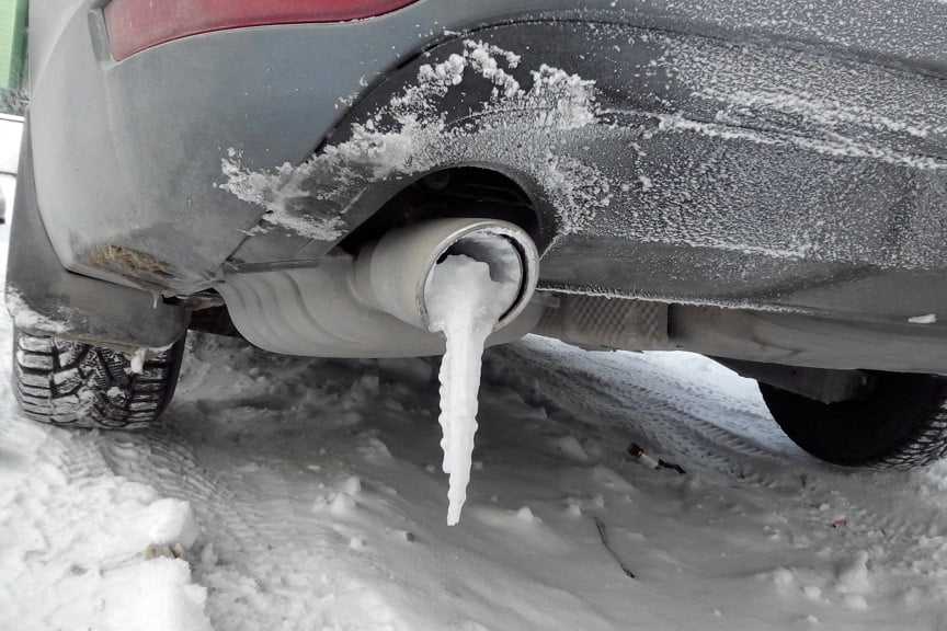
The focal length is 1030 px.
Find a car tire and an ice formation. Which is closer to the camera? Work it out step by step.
Car tire: pixel (90, 383), depth ~ 117.9 cm
Ice formation: pixel (463, 356), depth ~ 80.7 cm
Comparison: 80.7 < 117.9
Closer: ice formation
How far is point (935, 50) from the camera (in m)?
0.753
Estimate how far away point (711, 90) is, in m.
0.741
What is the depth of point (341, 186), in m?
0.757
